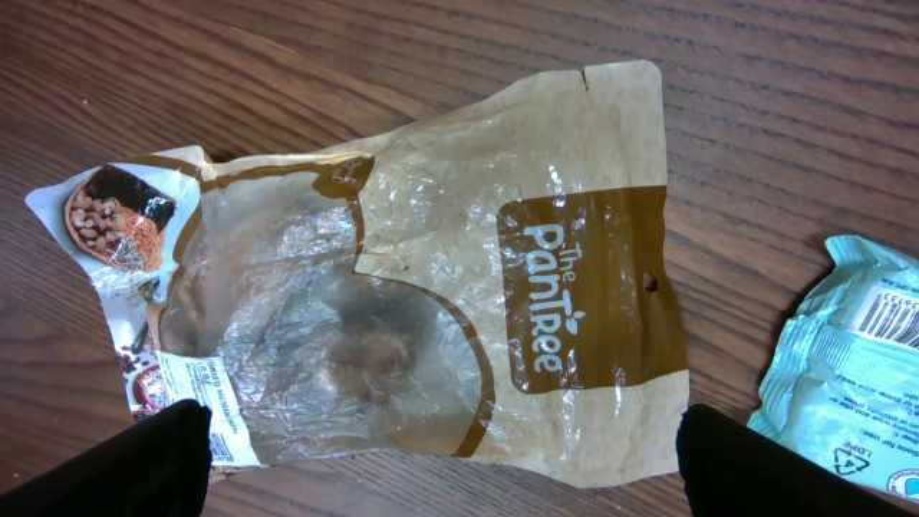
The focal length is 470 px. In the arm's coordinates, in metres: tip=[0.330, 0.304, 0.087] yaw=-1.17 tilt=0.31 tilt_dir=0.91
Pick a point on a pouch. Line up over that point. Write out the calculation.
Pouch: pixel (432, 289)
Where the gripper would land: (487, 324)
Error right in the image: about -0.020 m
Error up in the image: about 0.013 m
Image right, in the arm's axes = (cos(yaw), sin(yaw)) = (cos(-1.17), sin(-1.17)) = (0.390, -0.921)
Image up, in the arm's axes = (-sin(yaw), cos(yaw)) = (0.921, 0.390)
Move = error right * image right + error up * image up = -0.020 * (0.390, -0.921) + 0.013 * (0.921, 0.390) = (0.004, 0.023) m
Goal = tip + move = (0.330, 0.304) + (0.004, 0.023) = (0.334, 0.327) m
Length of the move = sqrt(0.004^2 + 0.023^2) = 0.023 m
Lined up before moving (within 0.02 m)? 0.023 >= 0.02, so no
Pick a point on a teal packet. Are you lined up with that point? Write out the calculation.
Teal packet: pixel (847, 361)
Where the gripper would land: (487, 324)
Error right in the image: about 0.115 m
Error up in the image: about -0.006 m
Image right, in the arm's axes = (cos(yaw), sin(yaw)) = (cos(-1.17), sin(-1.17)) = (0.390, -0.921)
Image up, in the arm's axes = (-sin(yaw), cos(yaw)) = (0.921, 0.390)
Move = error right * image right + error up * image up = 0.115 * (0.390, -0.921) + (-0.006) * (0.921, 0.390) = (0.039, -0.108) m
Goal = tip + move = (0.330, 0.304) + (0.039, -0.108) = (0.369, 0.196) m
Length of the move = sqrt(0.039^2 + (-0.108)^2) = 0.115 m
Lined up (within 0.02 m)? 0.115 >= 0.02, so no
